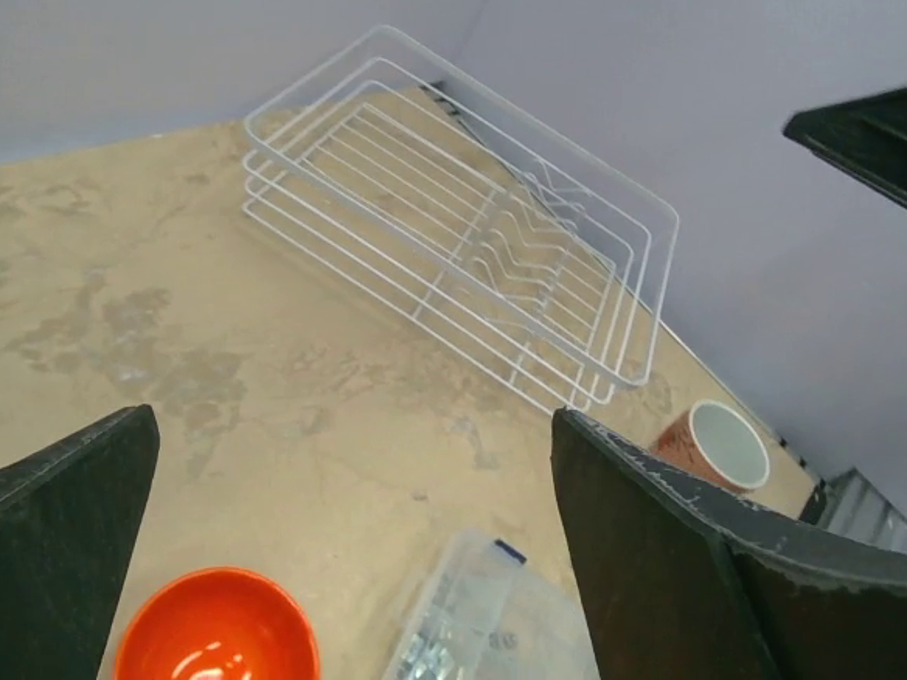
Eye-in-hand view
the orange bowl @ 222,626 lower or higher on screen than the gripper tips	lower
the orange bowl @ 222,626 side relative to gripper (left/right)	left
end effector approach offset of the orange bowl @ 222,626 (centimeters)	4.5
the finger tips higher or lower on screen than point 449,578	higher
